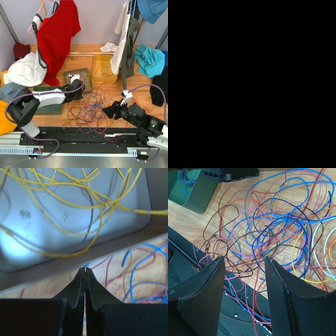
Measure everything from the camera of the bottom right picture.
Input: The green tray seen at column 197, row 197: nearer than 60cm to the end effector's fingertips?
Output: Yes
